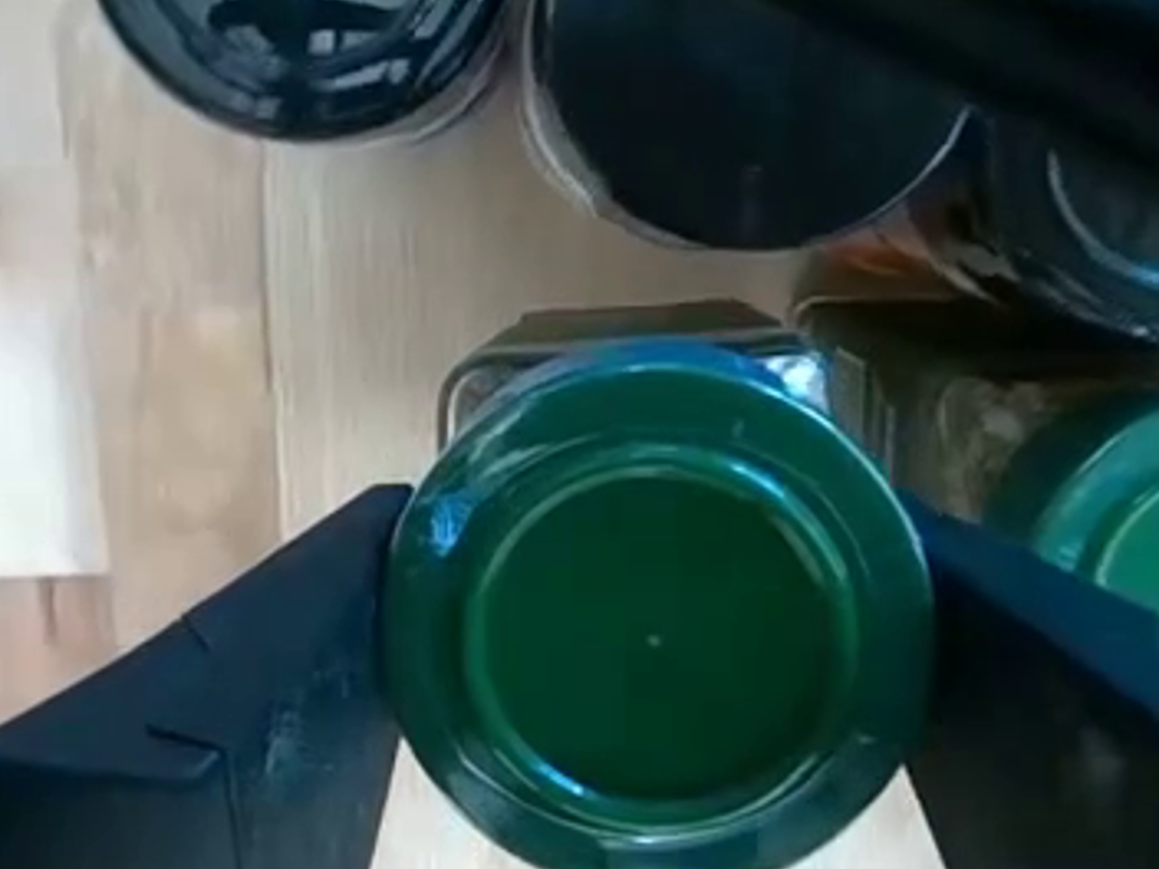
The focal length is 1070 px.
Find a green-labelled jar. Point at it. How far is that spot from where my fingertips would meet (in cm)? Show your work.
Where the fingertips would meet: pixel (637, 525), depth ≈ 10.9 cm
Green-labelled jar: pixel (656, 604), depth ≈ 8.6 cm
Ahead = object depth - fingertip depth = 8.6 - 10.9 = -2.3 cm
Right of the fingertips ≈ -0.1 cm
Down from the fingertips ≈ 0.2 cm
Straight-line distance = √(ahead² + right² + down²) = √((-2.3)² + (-0.1)² + 0.2²) = 2.3 cm
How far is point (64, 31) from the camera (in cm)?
24.9
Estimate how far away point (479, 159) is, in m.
0.257
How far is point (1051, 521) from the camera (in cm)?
11.7
